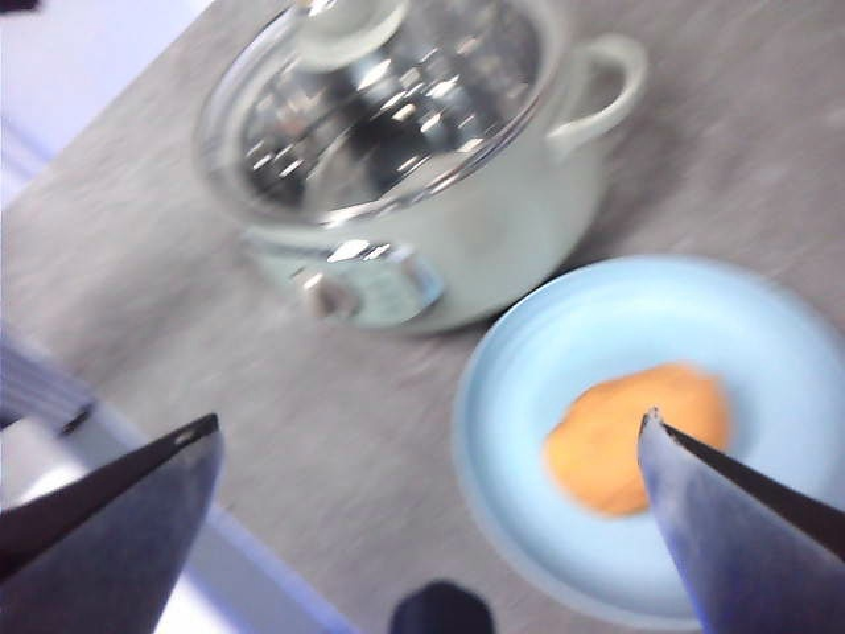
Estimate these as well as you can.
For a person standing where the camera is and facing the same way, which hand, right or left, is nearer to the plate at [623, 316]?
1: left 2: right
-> 2
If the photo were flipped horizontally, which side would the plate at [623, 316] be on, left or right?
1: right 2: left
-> 2
